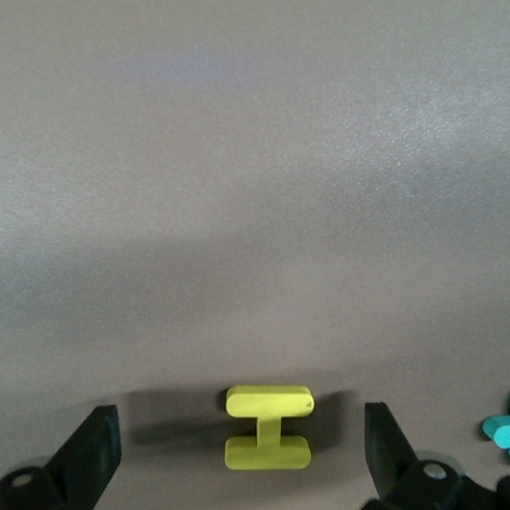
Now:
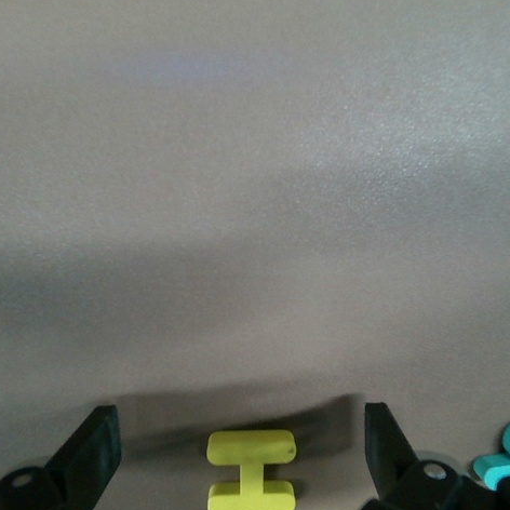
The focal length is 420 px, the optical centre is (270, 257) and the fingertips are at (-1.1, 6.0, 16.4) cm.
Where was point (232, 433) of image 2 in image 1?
[250, 386]
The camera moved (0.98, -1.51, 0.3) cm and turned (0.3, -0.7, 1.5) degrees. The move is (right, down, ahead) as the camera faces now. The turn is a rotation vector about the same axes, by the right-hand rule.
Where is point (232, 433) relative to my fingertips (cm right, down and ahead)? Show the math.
Same point in image 1: (250, 386)
Lens distortion: small
Corrected for the turn = (250, 386) rotated by (-0.3, 0.7, -1.5) degrees = (259, 389)
Disparity in y = 389 - 433 = -44 px
Pixels from centre = 389 - 257 = 132 px
Depth = (focal length × move down - pixels from centre × move ahead) / disparity = (420 × (-1.51) - 132 × 0.3) / (-44) = (-634.2 - 39.6) / (-44) = -673.8 / (-44) = 15.3 cm
Right of the camera = (x - centre x) × depth / focal length = (232 - 270) × 15.3 / 420 = -1.4 cm
Down from the camera = (y - centre y) × depth / focal length = (433 - 257) × 15.3 / 420 = 6.4 cm
From the fingertips = (right, down, depth) - fingertips = (-1.4, 6.4, 15.3) - (-1.1, 6.0, 16.4) = (-0.3, 0.4, -1.1) cm
Between the fingers? yes
